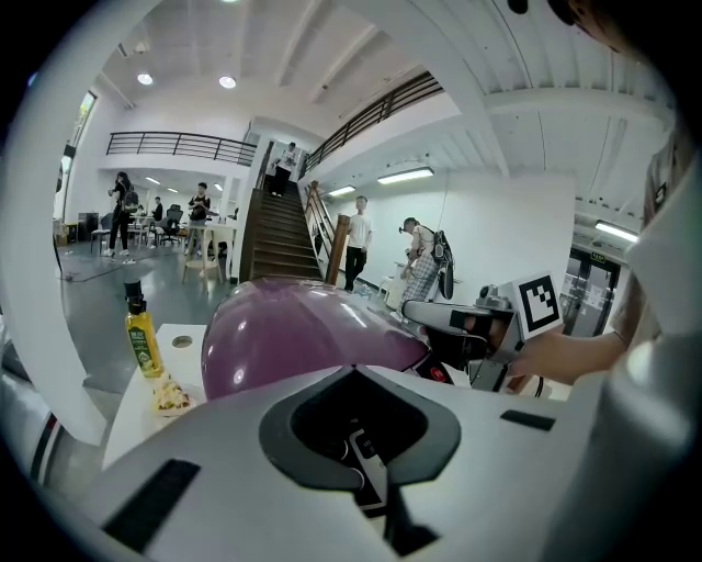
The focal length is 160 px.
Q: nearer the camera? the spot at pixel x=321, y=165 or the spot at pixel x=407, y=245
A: The spot at pixel x=407, y=245 is nearer.
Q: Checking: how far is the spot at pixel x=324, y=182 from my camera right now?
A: The spot at pixel x=324, y=182 sits about 4.23 m away.
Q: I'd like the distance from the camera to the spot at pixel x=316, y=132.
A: About 5.04 m from the camera.
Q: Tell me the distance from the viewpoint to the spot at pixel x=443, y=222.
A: Roughly 2.50 m.
